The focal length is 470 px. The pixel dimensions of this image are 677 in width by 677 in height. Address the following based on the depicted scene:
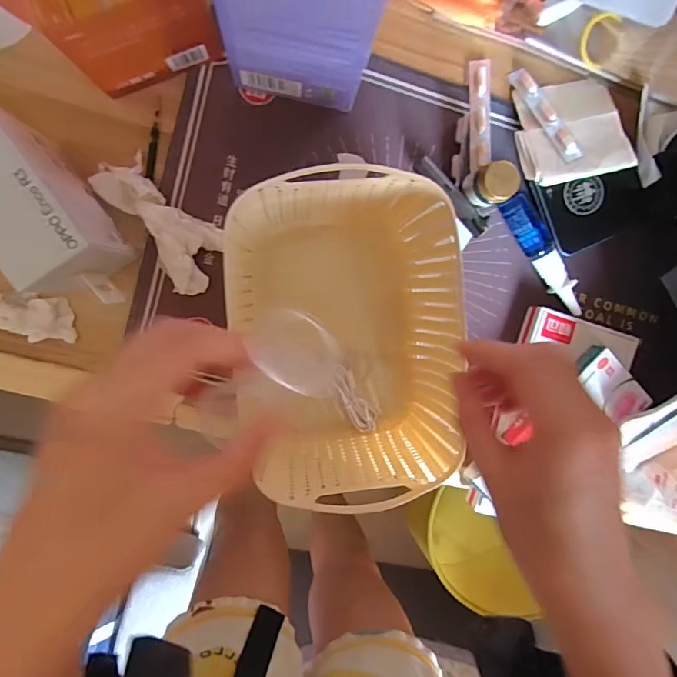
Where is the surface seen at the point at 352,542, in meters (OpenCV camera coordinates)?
(0.023, 0.337, 0.769)

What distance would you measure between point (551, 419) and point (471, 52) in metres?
0.320

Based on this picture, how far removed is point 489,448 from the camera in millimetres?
233

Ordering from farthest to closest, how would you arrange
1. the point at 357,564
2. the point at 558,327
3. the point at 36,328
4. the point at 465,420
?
the point at 357,564 → the point at 558,327 → the point at 36,328 → the point at 465,420

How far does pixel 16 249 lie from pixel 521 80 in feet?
1.271

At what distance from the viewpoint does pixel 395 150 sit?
380 mm

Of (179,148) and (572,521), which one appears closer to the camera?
(572,521)

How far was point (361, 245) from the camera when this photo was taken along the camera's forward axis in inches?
14.77

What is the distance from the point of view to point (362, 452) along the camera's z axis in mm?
372

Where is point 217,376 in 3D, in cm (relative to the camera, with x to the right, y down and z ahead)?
(-4.9, 1.5, 19.0)

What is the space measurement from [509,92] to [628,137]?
10.1 cm

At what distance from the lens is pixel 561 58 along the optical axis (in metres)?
0.373

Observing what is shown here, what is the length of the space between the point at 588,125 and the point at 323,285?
0.254 m

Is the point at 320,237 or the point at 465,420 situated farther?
the point at 320,237

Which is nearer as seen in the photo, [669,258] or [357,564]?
[669,258]

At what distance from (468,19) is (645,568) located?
724 millimetres

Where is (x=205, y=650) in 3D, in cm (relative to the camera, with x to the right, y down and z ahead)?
(-13.1, 30.5, 45.7)

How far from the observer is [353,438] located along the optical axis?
39.1 cm

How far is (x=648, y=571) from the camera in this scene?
0.654 m

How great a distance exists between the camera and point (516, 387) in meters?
0.224

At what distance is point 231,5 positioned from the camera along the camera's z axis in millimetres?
252

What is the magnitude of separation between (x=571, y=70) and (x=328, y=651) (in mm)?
640

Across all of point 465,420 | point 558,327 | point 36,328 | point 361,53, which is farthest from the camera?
point 558,327
